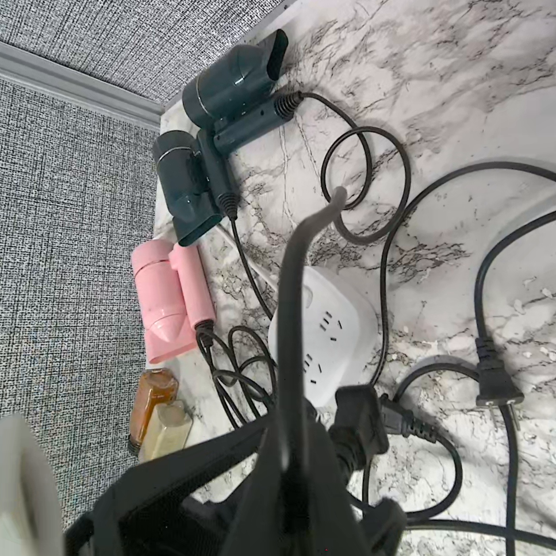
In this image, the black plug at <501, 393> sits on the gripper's right.
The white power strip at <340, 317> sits 0.24 meters from the gripper's fingertips.
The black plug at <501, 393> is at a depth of 0.25 meters.
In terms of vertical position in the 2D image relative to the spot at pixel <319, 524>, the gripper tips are further up.
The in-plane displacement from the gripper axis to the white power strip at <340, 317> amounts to 0.03 meters to the right and 0.12 meters down.
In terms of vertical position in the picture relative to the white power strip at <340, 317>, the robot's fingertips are further down.
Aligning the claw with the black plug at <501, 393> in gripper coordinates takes 0.13 meters to the right and 0.11 meters down.
